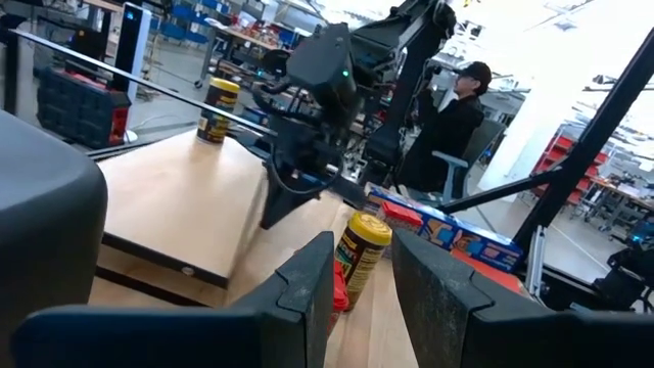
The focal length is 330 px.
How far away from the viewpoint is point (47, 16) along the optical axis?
8.398 ft

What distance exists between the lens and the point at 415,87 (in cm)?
64.1

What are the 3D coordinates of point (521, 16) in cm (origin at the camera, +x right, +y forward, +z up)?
(224.4, 381.7, 198.6)

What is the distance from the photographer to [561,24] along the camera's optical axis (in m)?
3.72

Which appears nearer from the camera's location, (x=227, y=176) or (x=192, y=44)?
(x=227, y=176)

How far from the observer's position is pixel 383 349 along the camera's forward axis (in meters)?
0.36

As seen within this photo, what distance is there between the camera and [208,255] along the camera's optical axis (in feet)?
1.06

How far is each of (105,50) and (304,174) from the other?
3235mm

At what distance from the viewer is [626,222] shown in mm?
3754

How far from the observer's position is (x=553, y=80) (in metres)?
3.78

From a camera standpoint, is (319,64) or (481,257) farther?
(481,257)

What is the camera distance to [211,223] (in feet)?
1.21

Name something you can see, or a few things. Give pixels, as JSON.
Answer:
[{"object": "person", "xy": [451, 112]}]

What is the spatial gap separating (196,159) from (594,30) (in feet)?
15.52

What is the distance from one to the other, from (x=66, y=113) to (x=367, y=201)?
7.272 feet

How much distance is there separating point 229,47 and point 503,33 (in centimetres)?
316.7

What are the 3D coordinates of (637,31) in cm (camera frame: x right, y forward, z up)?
(325.4, 347.2, 165.0)

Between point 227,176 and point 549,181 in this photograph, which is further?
point 549,181
